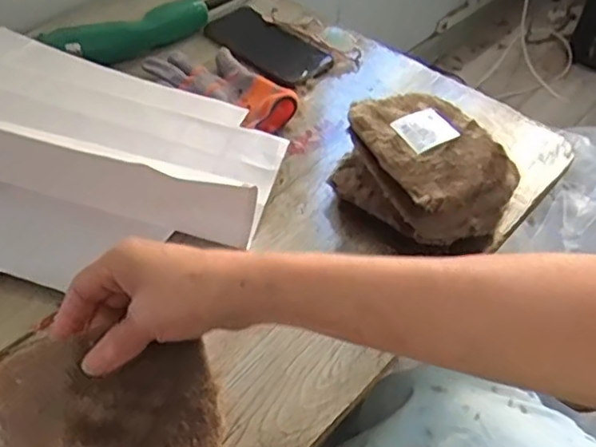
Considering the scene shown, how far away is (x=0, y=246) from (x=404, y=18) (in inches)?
51.13

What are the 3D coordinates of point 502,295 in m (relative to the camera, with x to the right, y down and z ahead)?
(0.102, 0.036, 0.307)

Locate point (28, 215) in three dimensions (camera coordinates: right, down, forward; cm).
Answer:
(-23.0, -0.7, 52.7)

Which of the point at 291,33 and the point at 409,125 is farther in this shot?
the point at 291,33

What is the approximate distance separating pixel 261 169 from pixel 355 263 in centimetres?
27.9

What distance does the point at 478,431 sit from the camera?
1.572 feet

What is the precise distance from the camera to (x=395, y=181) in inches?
19.58

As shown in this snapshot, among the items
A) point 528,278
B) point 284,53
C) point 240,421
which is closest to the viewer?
point 528,278

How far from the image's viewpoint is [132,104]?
626 mm

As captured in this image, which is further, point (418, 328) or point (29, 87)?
point (29, 87)

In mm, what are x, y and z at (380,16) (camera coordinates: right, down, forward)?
(205, -515, 1533)

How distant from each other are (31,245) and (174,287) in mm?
236

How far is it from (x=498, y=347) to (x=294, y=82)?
46.6 cm

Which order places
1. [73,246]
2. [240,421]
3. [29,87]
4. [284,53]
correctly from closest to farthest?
1. [240,421]
2. [73,246]
3. [29,87]
4. [284,53]

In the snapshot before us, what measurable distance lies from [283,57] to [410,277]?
483mm

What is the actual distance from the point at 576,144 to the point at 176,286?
94.4 cm

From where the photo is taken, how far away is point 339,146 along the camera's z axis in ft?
2.070

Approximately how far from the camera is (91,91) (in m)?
0.634

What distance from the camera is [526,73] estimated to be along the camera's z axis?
1657 millimetres

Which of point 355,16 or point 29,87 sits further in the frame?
point 355,16

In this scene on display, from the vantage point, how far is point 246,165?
58.8cm

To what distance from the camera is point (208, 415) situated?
0.376m

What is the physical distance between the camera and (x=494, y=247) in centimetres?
54.1
